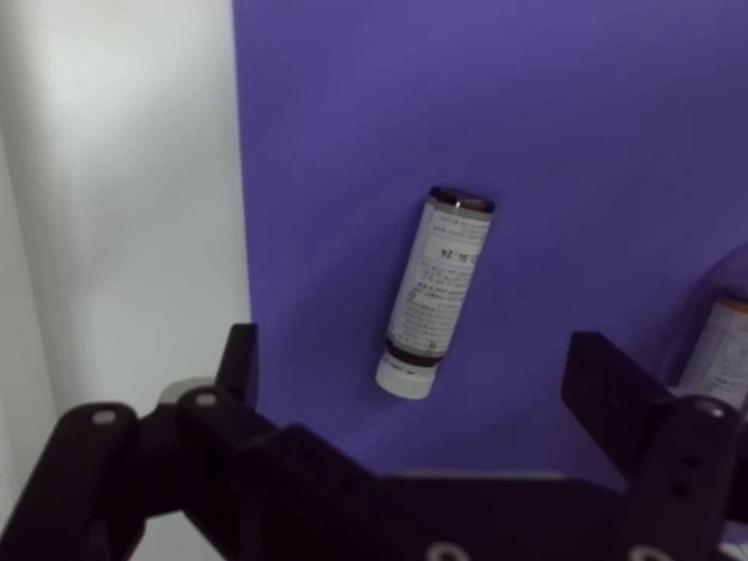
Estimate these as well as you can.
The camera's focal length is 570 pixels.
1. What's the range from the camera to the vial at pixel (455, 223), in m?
Around 0.209 m.
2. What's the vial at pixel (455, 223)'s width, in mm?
24 mm or so.
